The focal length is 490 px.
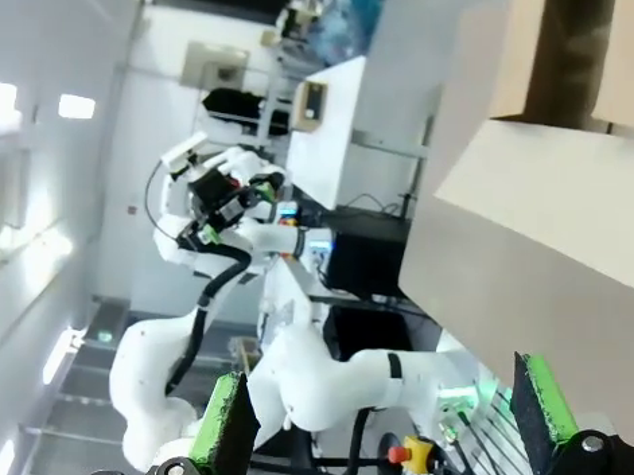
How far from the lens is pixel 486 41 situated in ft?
2.65

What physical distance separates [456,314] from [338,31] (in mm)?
3609

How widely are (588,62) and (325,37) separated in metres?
3.86

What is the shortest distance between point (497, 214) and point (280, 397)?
20.21 inches

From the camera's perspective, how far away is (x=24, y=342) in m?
3.35

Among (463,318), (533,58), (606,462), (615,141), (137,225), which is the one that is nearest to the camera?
(606,462)

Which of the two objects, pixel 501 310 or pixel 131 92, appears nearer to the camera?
pixel 501 310

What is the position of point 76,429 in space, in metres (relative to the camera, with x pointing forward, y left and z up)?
(3.626, 2.098, -1.601)

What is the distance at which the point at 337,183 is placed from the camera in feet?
5.74

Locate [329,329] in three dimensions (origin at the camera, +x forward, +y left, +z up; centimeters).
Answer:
(244.7, -5.8, -46.2)

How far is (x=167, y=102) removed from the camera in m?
5.00

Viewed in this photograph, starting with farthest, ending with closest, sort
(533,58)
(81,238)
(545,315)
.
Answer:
(81,238) > (545,315) > (533,58)

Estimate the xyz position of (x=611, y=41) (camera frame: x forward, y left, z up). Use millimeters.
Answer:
(342, -247, 173)

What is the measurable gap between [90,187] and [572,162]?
15.951 ft

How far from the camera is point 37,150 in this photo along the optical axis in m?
3.26

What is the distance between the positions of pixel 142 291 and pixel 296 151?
3.93 metres

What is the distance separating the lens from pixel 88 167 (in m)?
4.41

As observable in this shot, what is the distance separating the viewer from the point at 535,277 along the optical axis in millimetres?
607

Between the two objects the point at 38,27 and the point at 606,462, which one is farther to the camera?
the point at 38,27

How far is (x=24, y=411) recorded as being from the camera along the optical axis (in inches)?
129.32

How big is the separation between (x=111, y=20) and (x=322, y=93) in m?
3.19

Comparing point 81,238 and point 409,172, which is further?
point 81,238

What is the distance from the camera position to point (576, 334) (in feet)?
1.68
